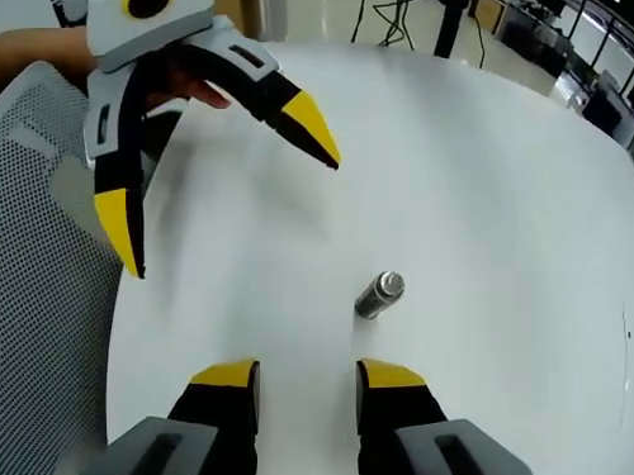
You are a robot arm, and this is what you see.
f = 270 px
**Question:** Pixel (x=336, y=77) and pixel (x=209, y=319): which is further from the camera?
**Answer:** pixel (x=336, y=77)

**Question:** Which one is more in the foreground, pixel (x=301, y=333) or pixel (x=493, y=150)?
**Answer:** pixel (x=301, y=333)

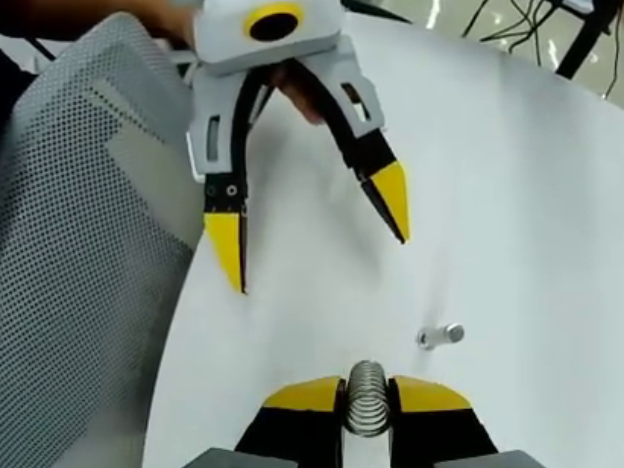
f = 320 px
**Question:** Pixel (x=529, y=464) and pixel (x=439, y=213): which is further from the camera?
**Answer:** pixel (x=439, y=213)

